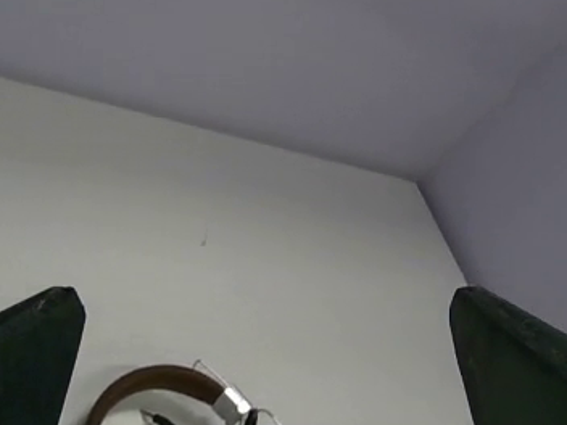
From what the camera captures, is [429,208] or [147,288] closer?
[147,288]

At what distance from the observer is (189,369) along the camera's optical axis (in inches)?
20.74

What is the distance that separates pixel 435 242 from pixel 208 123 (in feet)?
1.255

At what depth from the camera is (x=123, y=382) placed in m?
0.491

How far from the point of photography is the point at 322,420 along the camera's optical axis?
23.88 inches

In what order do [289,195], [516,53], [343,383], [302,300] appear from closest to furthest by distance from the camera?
[343,383]
[302,300]
[289,195]
[516,53]

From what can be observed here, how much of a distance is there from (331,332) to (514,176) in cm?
41.3

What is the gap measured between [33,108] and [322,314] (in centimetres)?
37.9

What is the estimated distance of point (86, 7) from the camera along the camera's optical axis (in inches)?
25.06

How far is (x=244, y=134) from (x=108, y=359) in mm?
410

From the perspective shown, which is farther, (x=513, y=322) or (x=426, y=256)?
(x=426, y=256)

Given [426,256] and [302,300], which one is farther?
[426,256]

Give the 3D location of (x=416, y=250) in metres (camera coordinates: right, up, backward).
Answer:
(0.189, -0.054, -0.896)

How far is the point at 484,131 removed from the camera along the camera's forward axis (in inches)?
38.57

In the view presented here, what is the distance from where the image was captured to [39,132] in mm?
639

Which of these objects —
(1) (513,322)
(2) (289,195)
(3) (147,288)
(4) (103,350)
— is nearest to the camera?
(1) (513,322)

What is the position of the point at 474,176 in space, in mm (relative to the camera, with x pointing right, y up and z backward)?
(298, 56, -983)

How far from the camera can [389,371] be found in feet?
2.308

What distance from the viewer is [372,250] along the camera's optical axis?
836mm

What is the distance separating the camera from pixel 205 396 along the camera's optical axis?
0.526 metres

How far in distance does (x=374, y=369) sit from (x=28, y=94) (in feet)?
1.560

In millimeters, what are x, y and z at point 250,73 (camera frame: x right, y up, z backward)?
(-40, 168, -770)

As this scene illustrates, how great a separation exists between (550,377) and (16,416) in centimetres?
9.4
